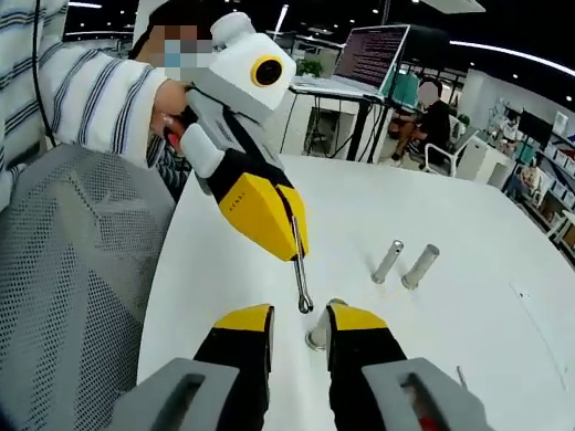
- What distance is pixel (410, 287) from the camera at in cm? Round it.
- Close to 27 cm.
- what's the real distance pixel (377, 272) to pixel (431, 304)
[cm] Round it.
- It comes to 9 cm.
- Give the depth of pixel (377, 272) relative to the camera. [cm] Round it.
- 27 cm.
